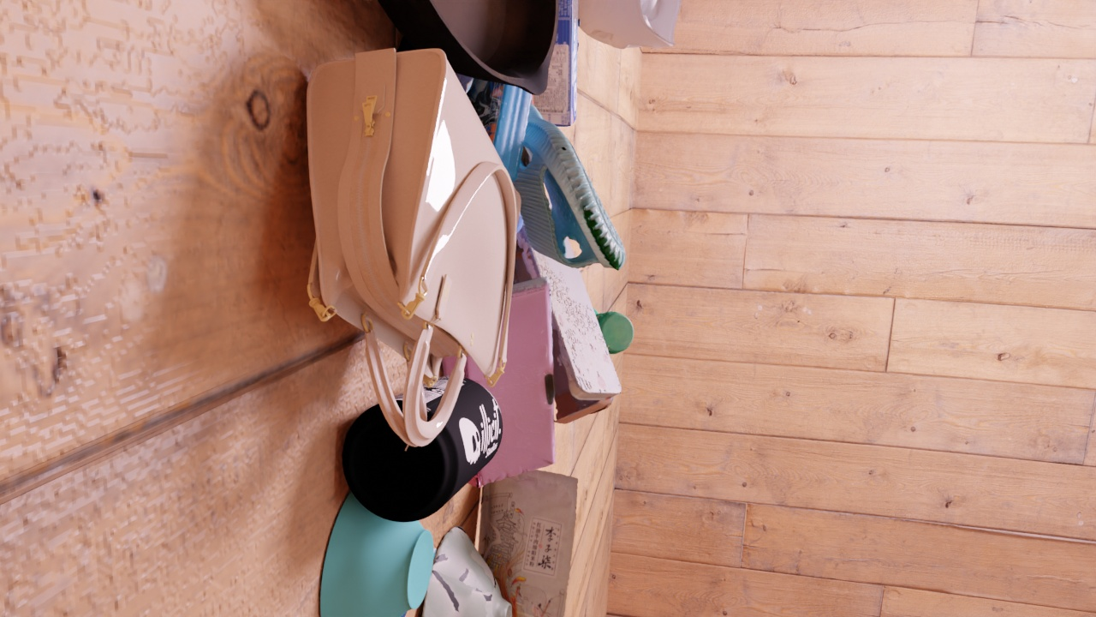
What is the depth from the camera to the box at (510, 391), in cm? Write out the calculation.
Opposite edges: (515, 284), (519, 472)
Actual span parallel to the image plane ≈ 17.8 cm
Span in pixels = √((519 - 515)² + (472 - 284)²) = 188 px
Focal length ≈ 790 px
Distance from the camera = focal length × actual span / span in pixels = 790 × 17.8 / 188 = 74.8 cm
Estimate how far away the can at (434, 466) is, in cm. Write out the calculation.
Opposite edges: (343, 474), (502, 427)
Actual span parallel to the image plane ≈ 12.0 cm
Span in pixels = √((502 - 343)² + (474 - 427)²) = 166 px
Distance from the camera = focal length × actual span / span in pixels = 790 × 12.0 / 166 = 57.1 cm
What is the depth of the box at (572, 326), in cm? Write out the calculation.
Opposite edges: (524, 229), (578, 419)
Actual span parallel to the image plane ≈ 20.5 cm
Span in pixels = √((578 - 524)² + (419 - 229)²) = 198 px
Distance from the camera = focal length × actual span / span in pixels = 790 × 20.5 / 198 = 81.8 cm
